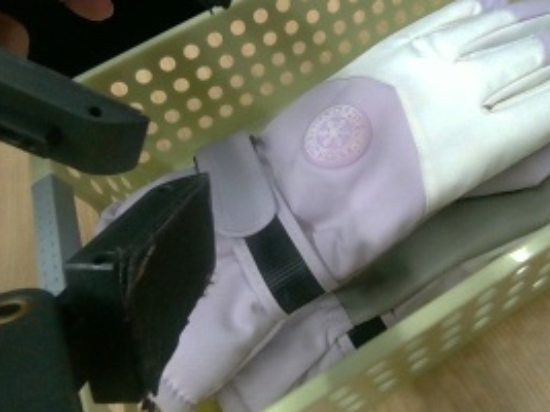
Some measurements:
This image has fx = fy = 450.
- Is the round embossed badge at [336, 139]'s width under 5 cm? (Y/N)
- Y
- Camera-to-basket at [219, 73] range? Use cm.
- Looks like 27.0 cm.
